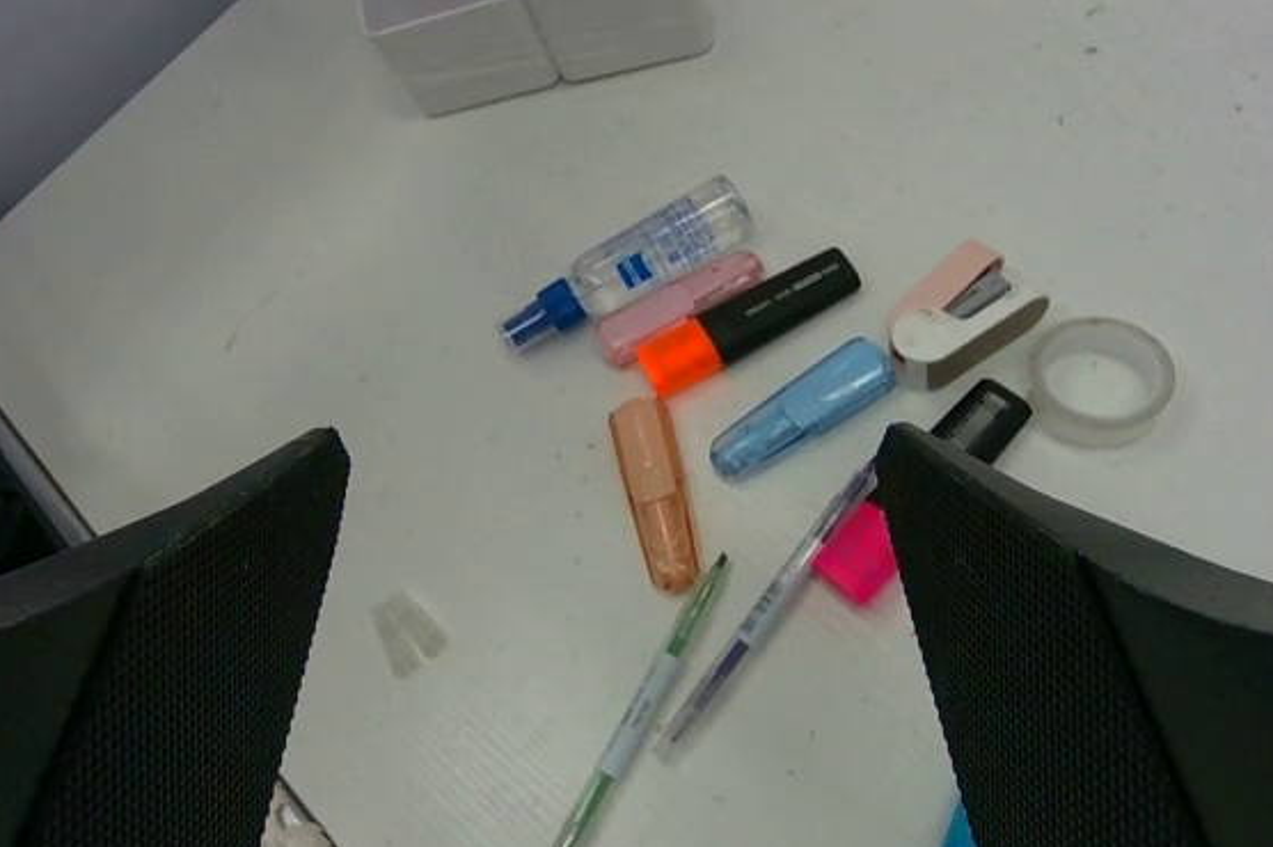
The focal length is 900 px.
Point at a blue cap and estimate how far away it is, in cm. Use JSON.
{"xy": [552, 314], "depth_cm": 42.6}
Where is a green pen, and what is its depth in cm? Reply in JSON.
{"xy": [626, 745], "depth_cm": 33.5}
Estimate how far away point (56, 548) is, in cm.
45.1
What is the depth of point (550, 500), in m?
0.401
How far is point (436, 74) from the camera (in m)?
0.522
